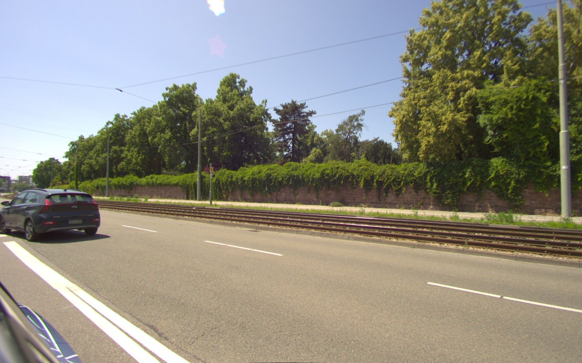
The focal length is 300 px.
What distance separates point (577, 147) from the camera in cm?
1512

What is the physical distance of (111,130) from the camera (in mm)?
57840

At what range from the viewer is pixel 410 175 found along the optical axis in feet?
64.5

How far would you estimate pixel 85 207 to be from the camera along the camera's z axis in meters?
9.04

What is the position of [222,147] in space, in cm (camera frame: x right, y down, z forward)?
(-754, -377, 3543)

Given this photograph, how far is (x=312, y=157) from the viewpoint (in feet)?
241

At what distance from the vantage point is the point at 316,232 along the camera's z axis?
37.4 ft

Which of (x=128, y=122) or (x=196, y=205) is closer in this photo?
(x=196, y=205)

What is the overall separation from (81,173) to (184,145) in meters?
48.2

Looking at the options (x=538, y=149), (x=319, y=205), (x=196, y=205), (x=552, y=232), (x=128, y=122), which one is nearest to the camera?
(x=552, y=232)

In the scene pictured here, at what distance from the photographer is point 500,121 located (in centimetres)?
1604

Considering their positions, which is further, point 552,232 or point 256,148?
point 256,148

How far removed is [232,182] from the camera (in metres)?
31.2

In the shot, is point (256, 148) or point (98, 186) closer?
point (256, 148)

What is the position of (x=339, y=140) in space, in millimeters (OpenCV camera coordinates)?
(11068, -8040, 62776)

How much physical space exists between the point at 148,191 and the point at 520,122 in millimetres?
43063

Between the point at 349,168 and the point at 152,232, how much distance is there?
1533 centimetres

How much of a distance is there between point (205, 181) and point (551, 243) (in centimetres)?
3099

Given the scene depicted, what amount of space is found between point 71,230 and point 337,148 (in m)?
52.4

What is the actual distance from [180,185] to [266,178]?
15008 millimetres

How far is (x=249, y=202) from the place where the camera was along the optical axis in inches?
1176

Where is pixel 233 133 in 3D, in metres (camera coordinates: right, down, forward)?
(-6.40, -5.55, 36.75)

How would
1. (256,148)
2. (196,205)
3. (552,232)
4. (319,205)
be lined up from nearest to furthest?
(552,232), (319,205), (196,205), (256,148)
